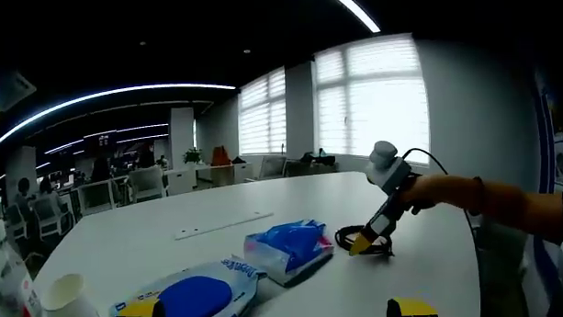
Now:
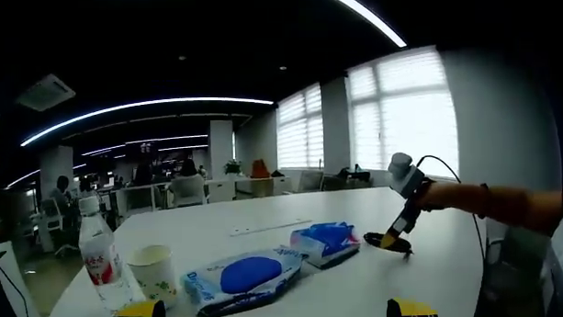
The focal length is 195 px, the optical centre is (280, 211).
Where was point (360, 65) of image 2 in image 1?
[328, 49]
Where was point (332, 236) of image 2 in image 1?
[298, 242]
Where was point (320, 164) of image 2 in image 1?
[283, 149]
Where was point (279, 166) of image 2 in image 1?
[240, 152]
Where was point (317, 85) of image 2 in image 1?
[281, 69]
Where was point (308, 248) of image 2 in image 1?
[267, 260]
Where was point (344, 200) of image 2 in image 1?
[309, 187]
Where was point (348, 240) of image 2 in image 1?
[319, 244]
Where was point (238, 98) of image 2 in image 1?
[199, 84]
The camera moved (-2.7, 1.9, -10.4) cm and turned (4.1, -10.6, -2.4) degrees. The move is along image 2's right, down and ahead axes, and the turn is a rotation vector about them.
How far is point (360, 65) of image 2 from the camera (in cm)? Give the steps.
In image 1: (328, 49)
Lens distortion: too large to triangulate
Estimated depth ≈ 240.6 cm
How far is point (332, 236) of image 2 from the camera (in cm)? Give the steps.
In image 1: (298, 242)
Lens distortion: small
With the camera's turn undone = (298, 242) rotated by (-4.1, 10.6, 2.4) degrees = (334, 259)
Disparity in y = 259 − 236 = 23 px
Pixels from centre = 259 − 211 = 48 px
Depth = (focal length × move down − pixels from centre × move ahead) ÷ disparity = (195 × 1.9 − 48 × (-10.4)) ÷ 23 = (370.5 − (-499.2)) ÷ 23 = 869.7 ÷ 23 = 37.8 cm
